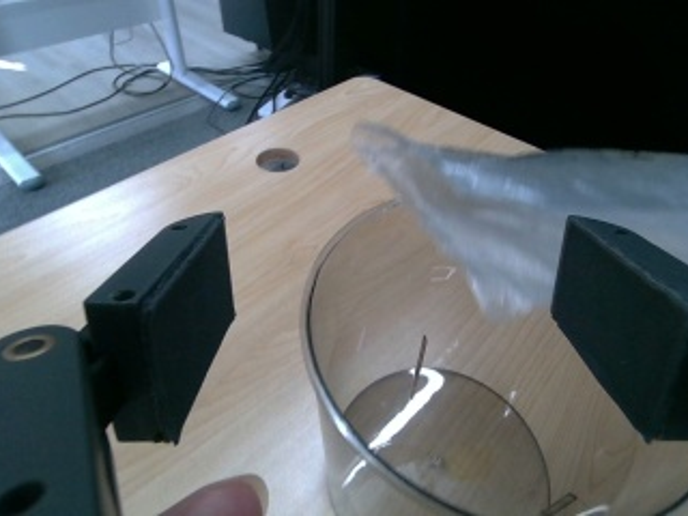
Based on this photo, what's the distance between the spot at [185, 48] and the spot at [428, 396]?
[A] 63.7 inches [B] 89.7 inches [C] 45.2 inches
B
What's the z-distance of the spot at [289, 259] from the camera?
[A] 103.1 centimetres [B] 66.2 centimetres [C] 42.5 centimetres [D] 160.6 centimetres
C
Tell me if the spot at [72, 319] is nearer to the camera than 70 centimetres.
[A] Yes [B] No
A
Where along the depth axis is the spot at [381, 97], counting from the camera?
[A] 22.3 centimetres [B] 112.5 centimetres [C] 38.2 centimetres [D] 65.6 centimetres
D
